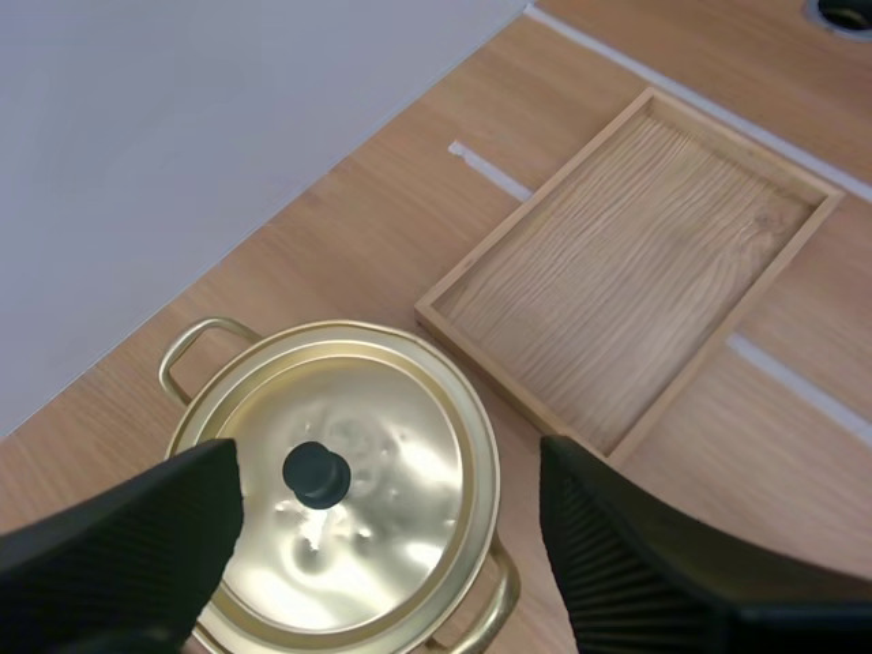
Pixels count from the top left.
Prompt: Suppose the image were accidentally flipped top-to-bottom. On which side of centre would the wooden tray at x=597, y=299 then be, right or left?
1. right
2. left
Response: 1

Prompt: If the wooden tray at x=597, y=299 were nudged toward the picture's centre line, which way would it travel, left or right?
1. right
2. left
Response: 2

